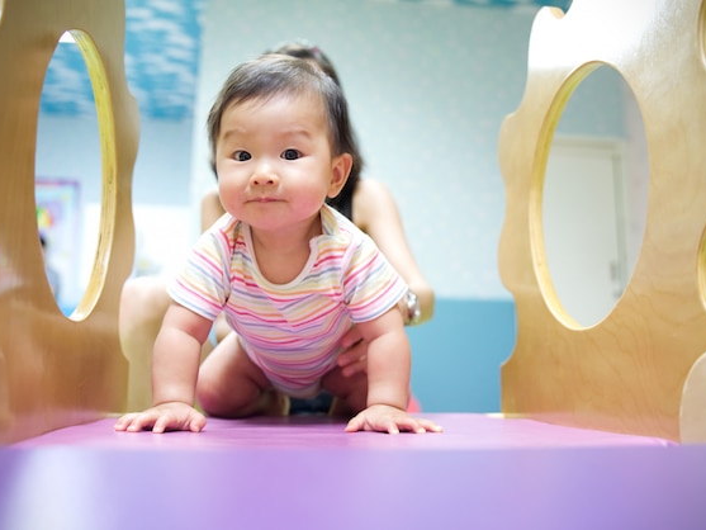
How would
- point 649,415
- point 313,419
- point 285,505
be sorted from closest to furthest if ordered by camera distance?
point 285,505 < point 649,415 < point 313,419

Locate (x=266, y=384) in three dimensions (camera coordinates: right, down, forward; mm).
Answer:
(-141, 196, 1045)

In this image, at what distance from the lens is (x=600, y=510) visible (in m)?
0.32

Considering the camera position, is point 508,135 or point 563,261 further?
point 563,261

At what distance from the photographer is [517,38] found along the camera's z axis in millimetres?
3221

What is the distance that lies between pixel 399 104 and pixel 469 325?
1120 millimetres

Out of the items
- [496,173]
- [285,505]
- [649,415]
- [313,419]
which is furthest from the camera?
[496,173]

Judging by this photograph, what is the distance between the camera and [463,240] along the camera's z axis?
121 inches

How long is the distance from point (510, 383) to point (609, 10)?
556 mm

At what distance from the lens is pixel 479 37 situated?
3.21 metres

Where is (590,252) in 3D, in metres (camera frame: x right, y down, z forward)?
(1.21, -0.06, 3.29)

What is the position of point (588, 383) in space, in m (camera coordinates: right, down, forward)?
(0.28, 0.14, 0.77)

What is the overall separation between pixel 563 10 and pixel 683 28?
43 centimetres

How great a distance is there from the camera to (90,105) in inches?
196

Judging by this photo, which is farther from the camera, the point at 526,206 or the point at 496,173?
the point at 496,173

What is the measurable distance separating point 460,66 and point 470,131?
0.33 meters

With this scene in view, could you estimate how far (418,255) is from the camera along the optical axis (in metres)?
3.03

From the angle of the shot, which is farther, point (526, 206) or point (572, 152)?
point (572, 152)

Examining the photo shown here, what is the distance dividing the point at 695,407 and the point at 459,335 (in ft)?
7.47

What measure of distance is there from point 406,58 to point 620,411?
8.95ft

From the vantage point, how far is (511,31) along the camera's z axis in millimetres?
3229

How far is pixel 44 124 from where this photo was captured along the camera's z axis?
63cm

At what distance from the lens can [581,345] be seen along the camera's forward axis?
0.79 meters
